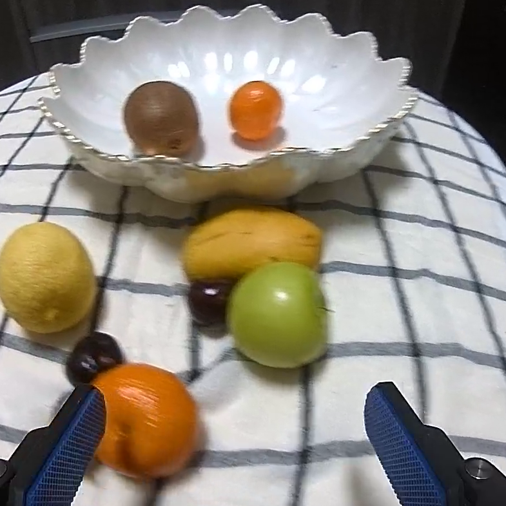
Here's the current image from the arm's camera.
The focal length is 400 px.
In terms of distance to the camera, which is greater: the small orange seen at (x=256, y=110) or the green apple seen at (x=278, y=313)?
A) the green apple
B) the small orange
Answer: B
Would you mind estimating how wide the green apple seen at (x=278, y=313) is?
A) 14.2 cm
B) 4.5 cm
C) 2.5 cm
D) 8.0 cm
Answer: B
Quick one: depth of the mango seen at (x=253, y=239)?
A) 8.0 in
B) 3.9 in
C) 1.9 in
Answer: A
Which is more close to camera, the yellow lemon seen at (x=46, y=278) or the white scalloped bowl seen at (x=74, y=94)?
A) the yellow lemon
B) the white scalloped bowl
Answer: A
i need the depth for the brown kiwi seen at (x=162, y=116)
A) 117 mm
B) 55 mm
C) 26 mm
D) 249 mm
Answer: D
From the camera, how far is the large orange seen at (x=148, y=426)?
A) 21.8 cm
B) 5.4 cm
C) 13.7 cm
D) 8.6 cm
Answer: C
